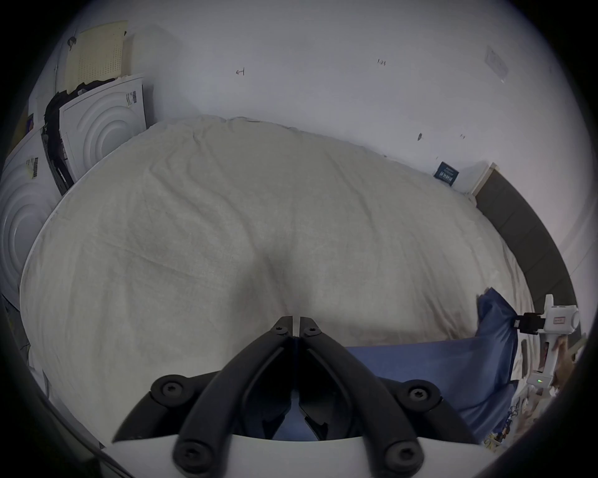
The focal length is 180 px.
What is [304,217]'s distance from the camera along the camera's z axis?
1.058 feet

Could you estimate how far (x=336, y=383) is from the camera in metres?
0.05

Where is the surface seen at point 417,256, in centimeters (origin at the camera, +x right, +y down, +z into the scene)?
(25.6, 3.6, 32.8)

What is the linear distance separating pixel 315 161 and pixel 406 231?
1.076 feet

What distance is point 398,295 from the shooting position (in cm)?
25.7

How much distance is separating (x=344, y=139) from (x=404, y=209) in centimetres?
57.1

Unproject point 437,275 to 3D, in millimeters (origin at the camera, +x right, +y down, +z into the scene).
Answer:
(300, 77, 306)

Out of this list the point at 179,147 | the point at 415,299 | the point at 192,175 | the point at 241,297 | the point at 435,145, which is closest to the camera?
the point at 241,297

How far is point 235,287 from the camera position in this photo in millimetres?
215

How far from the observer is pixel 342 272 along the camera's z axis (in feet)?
0.87

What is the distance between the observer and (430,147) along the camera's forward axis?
72.9cm

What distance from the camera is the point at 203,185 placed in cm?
32.5

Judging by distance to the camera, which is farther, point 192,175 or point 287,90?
point 287,90

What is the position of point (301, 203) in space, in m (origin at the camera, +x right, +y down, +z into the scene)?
(0.004, -0.072, 0.347)

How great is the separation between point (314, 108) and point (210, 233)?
2.626ft

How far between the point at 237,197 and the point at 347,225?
0.22 meters

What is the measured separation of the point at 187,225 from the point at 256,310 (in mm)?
180

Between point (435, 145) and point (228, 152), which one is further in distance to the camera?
point (435, 145)

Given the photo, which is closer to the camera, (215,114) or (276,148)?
(276,148)

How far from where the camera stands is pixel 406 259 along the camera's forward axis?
0.31m

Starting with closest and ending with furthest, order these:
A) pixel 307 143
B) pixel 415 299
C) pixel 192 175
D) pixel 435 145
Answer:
pixel 415 299 < pixel 192 175 < pixel 307 143 < pixel 435 145

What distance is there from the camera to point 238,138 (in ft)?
1.71

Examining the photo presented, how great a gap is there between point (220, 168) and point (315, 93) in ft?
2.12
